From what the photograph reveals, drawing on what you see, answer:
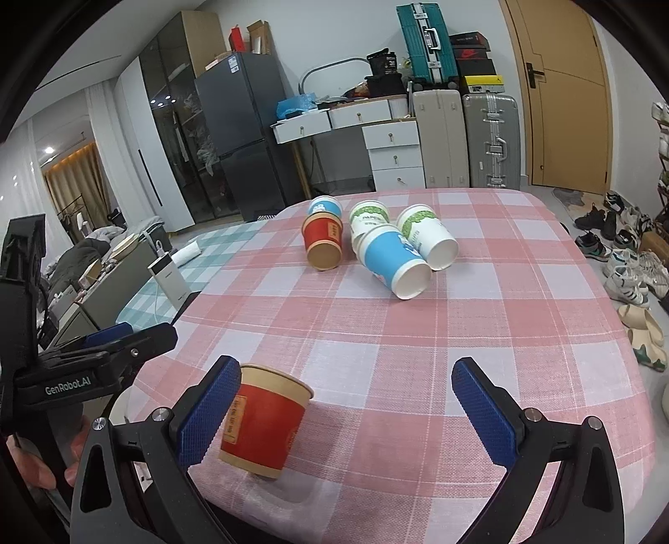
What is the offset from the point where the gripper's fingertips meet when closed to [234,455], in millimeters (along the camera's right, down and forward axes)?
(-84, 88, 20)

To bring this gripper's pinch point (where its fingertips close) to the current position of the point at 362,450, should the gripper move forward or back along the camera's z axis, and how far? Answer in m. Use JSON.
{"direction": "forward", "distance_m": 0.057}

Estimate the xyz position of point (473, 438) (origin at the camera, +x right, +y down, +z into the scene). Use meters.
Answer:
(0.107, 0.124, 0.167)

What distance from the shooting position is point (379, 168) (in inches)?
62.18

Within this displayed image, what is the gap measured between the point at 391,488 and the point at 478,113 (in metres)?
1.697

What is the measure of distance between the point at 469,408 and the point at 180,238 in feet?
10.609

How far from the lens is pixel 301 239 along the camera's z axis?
0.519m

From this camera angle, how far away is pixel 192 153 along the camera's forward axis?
1.903 metres

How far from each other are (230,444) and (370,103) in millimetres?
1726

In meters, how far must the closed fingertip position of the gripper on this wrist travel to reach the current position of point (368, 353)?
0.143

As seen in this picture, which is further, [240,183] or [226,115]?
[240,183]

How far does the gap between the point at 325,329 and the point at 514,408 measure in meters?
0.257

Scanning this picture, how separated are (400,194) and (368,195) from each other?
0.088 meters

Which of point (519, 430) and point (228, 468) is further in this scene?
point (228, 468)

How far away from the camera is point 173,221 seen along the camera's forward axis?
2498 millimetres

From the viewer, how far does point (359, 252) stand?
34.0 centimetres

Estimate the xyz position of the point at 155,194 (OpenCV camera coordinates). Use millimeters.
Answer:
(-2230, -1111, 2247)

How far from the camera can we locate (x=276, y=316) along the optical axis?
13.67 inches

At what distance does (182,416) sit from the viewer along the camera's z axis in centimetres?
6.4

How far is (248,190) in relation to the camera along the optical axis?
1.926 metres

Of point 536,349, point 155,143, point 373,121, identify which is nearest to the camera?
point 536,349

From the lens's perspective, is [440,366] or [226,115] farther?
[226,115]

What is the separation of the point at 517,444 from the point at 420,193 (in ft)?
2.030

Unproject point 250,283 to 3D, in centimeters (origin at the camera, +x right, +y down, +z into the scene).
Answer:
(-16.9, -1.0, 43.5)

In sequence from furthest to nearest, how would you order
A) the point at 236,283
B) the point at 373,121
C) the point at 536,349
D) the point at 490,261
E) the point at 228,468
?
1. the point at 373,121
2. the point at 236,283
3. the point at 490,261
4. the point at 536,349
5. the point at 228,468

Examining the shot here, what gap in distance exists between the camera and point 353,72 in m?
1.451

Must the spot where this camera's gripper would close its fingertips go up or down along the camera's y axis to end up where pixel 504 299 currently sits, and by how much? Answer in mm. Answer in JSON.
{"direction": "up", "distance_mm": 24}
